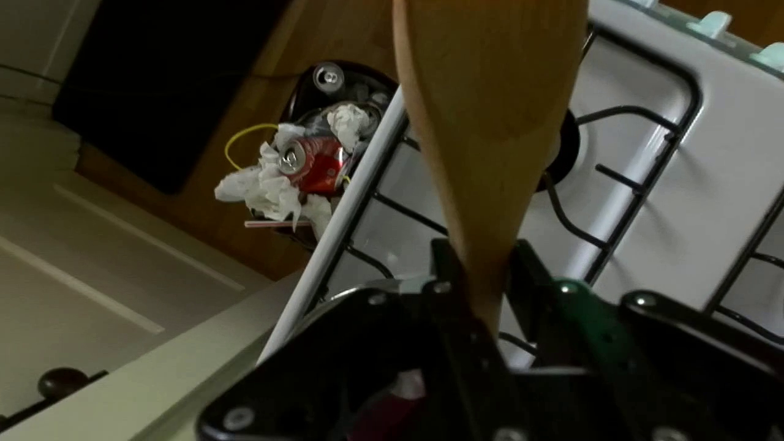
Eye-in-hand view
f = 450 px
Input: Using a depth slice that isolates whichever of the spatula at (486,51) and the red can at (314,157) is nearer, would the slice exclude the red can at (314,157)?
Output: yes
Input: If a detector's box slid from the spatula at (486,51) onto the red can at (314,157) by mistake, did it slide left or right?
Output: left
Input: After spinning the image half a turn, is the burner at (567,143) on the right-hand side?
Output: no
Input: Hauling the red can at (314,157) over to the burner at (567,143), which side of the red can at (314,157) is the trailing side, right or left?
Output: left
Input: For a time-of-flight sensor at the lens, would the spatula at (486,51) or the red can at (314,157) return its echo later? Answer the spatula at (486,51) or the red can at (314,157).
Output: the red can
